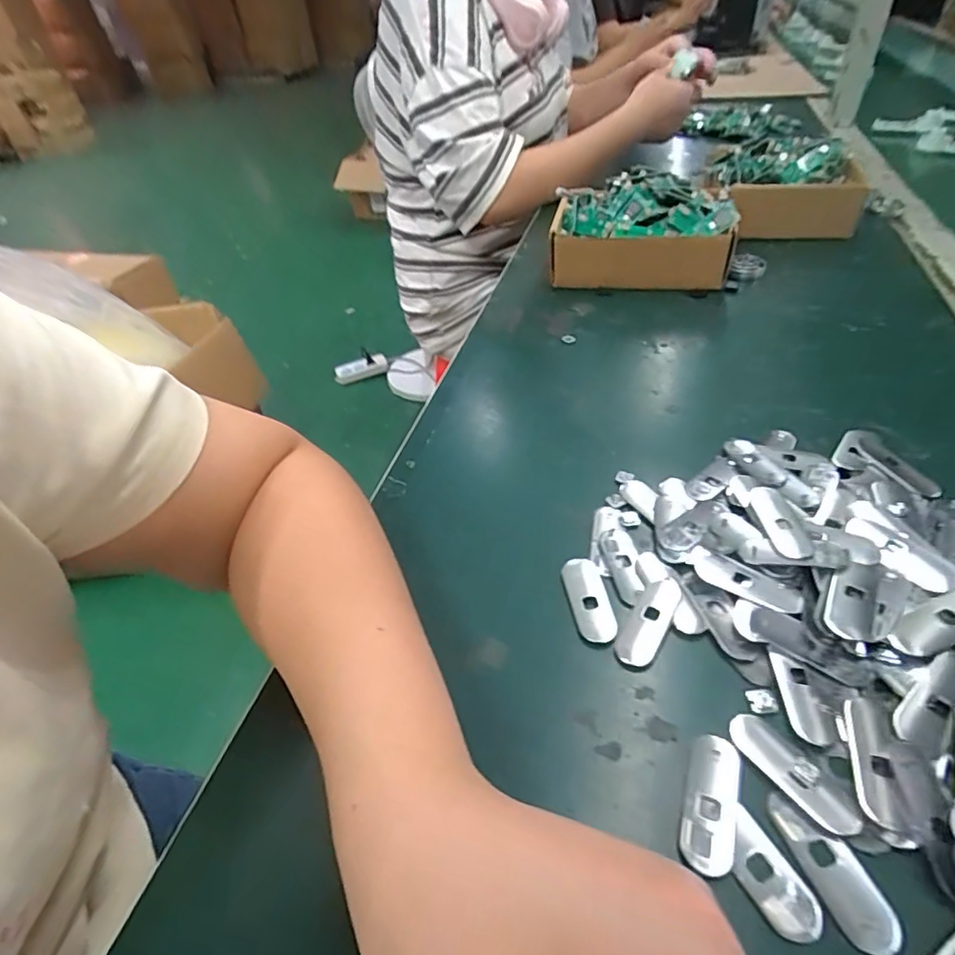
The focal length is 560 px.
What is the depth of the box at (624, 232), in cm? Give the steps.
Edge pixels: (550, 226), (739, 230)
Real span ≈ 18.5 cm
Apparent span = √((739 − 550)² + (230 − 226)²) = 189 px
Depth = focal length × real span / apparent span = 560 × 18.5 / 189 = 54.8 cm
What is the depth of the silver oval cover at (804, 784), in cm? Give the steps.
Edge pixels: (735, 716), (860, 833)
Real span ≈ 6.7 cm
Apparent span = √((860 − 735)² + (833 − 716)²) = 171 px
Depth = focal length × real span / apparent span = 560 × 6.7 / 171 = 21.9 cm
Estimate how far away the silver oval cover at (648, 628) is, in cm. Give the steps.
Edge pixels: (670, 577), (626, 666)
Real span ≈ 4.9 cm
Apparent span = √((670 − 626)² + (666 − 577)²) = 99 px
Depth = focal length × real span / apparent span = 560 × 4.9 / 99 = 27.7 cm
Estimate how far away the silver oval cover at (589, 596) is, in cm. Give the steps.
Edge pixels: (575, 558), (603, 645)
Real span ≈ 4.7 cm
Apparent span = √((603 − 575)² + (645 − 558)²) = 91 px
Depth = focal length × real span / apparent span = 560 × 4.7 / 91 = 28.9 cm
